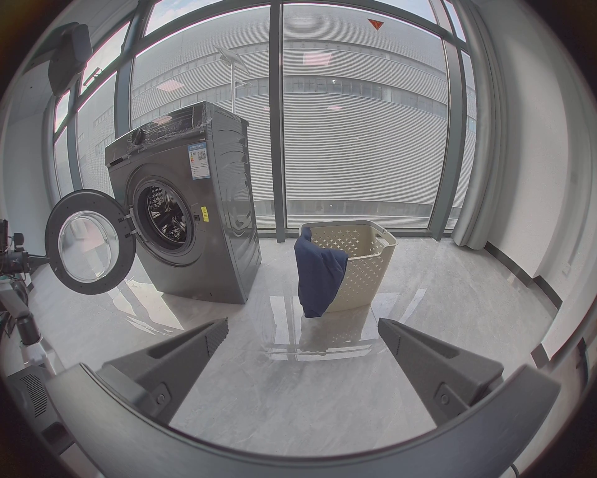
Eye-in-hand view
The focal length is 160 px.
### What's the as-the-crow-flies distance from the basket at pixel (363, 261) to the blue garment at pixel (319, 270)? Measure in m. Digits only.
0.184

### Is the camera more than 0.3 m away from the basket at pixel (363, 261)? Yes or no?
Yes.

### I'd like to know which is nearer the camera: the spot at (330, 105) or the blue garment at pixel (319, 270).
blue garment at pixel (319, 270)

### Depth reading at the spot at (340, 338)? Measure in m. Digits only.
0.585

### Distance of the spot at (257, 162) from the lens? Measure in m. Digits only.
1.135

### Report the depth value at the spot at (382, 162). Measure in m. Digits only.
1.132

